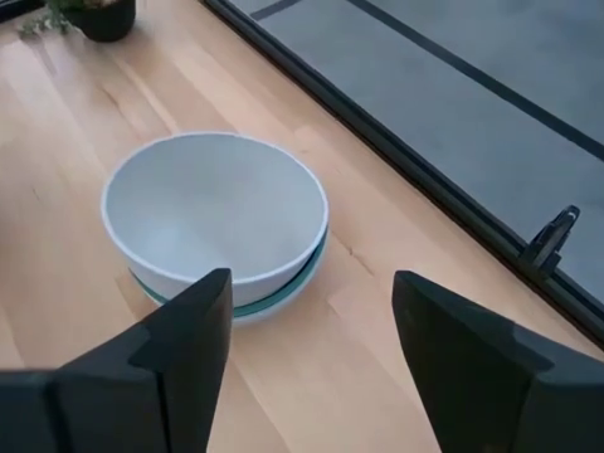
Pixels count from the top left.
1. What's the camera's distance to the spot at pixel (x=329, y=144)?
44.7 centimetres
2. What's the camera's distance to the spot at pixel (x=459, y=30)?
208.3 centimetres
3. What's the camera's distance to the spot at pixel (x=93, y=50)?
53.0 centimetres
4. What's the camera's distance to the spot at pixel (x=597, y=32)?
209.1 centimetres
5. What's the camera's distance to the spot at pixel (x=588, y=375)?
6.0 centimetres
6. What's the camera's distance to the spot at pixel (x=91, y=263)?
36.5 centimetres
